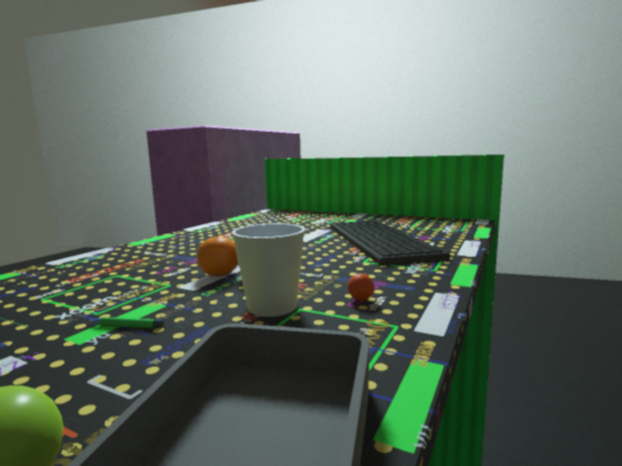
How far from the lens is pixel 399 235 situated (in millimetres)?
816

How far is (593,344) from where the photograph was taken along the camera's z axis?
2.177 metres

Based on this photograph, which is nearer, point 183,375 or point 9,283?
point 183,375

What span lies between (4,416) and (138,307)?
302 mm

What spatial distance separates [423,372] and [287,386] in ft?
0.391

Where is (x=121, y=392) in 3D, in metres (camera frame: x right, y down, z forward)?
(-0.156, 0.132, 0.321)

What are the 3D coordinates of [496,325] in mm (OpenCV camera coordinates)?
(1158, 580, 2435)

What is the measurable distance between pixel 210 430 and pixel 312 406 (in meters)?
0.075

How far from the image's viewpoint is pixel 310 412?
0.938ft

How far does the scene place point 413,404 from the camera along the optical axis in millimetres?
297

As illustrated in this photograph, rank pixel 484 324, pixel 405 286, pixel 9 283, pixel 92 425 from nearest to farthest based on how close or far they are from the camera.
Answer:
pixel 92 425 → pixel 405 286 → pixel 9 283 → pixel 484 324

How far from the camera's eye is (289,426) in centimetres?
27.1

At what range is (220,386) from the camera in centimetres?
32.0

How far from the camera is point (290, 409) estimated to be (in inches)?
11.41

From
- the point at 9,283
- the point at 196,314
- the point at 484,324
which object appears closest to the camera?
the point at 196,314

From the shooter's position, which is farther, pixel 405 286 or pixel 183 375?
pixel 405 286

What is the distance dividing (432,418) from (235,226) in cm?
84.6

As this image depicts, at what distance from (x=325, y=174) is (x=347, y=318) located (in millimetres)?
864

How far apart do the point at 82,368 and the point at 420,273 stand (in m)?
0.465

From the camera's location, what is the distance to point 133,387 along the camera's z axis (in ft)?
1.073

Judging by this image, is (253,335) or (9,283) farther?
(9,283)

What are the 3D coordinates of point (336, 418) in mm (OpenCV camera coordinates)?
(18, 133, 278)

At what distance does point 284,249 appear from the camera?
1.451 ft
